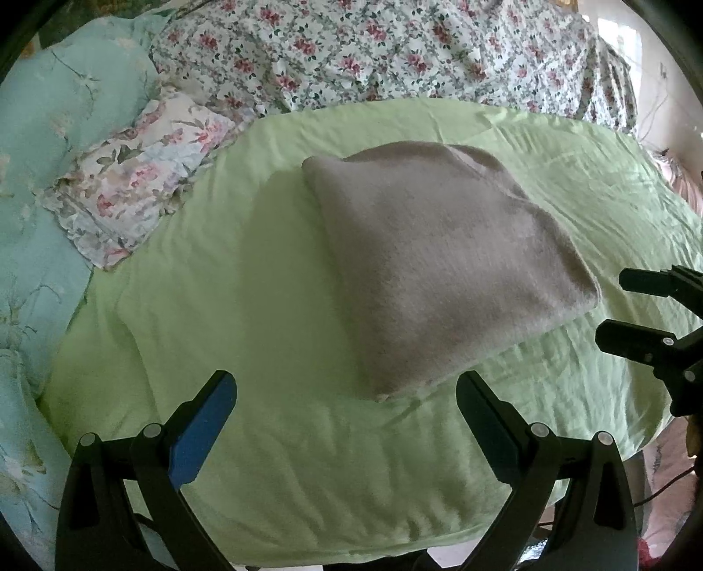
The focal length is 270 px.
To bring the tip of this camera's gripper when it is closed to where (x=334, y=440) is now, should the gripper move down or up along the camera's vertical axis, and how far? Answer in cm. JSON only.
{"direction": "down", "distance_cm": 7.7}

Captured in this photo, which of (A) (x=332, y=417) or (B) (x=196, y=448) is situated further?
(A) (x=332, y=417)

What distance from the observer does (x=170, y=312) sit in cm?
27.0

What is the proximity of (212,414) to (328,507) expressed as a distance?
13.8 cm

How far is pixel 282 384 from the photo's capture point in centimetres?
21.6

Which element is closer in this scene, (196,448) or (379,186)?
(196,448)

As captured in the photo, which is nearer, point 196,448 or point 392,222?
point 196,448

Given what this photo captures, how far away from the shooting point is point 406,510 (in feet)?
0.48

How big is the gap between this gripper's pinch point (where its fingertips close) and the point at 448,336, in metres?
0.08

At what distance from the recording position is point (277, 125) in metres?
0.48

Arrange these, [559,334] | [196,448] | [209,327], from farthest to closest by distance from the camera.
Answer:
[209,327], [559,334], [196,448]

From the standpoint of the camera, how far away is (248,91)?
468mm

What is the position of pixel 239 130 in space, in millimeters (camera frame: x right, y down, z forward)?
(-242, -367, 494)

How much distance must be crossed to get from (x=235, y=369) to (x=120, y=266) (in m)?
0.32

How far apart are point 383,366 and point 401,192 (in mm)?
165

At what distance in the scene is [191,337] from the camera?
0.820 ft

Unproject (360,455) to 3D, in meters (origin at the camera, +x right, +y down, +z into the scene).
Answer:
(0.010, 0.120, 0.177)

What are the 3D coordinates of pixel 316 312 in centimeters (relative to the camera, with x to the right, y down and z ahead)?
(-2.8, 1.7, 25.0)

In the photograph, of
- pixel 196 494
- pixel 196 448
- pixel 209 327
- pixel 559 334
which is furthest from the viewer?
pixel 209 327

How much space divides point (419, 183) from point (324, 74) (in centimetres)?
43.9

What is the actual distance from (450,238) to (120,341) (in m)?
0.39

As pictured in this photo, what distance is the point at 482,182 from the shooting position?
24.9 cm

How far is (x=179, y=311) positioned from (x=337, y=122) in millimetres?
446

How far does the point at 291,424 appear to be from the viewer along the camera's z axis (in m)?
0.20

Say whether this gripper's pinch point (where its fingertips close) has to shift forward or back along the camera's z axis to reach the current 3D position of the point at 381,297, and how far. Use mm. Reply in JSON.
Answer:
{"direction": "forward", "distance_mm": 66}

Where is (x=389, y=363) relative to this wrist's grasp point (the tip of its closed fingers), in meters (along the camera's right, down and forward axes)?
(0.029, 0.012, 0.046)

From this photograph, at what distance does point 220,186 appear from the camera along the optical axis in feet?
1.30
